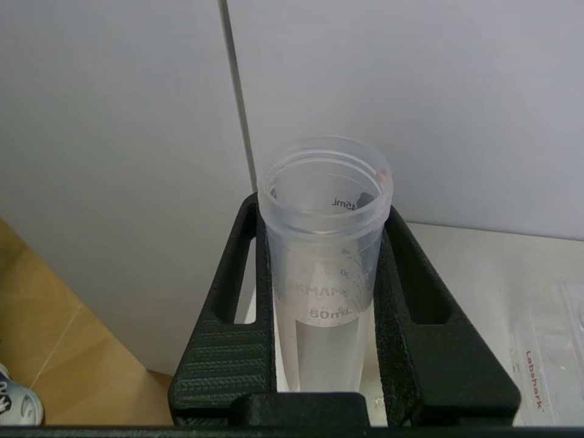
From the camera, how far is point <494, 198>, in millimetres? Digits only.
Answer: 343
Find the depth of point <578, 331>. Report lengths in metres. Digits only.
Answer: 0.285
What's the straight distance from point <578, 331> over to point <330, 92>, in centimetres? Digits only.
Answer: 25.1
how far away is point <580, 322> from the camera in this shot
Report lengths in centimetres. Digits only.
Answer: 29.1
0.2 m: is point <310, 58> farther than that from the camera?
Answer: Yep.
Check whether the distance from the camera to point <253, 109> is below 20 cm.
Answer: Nope.
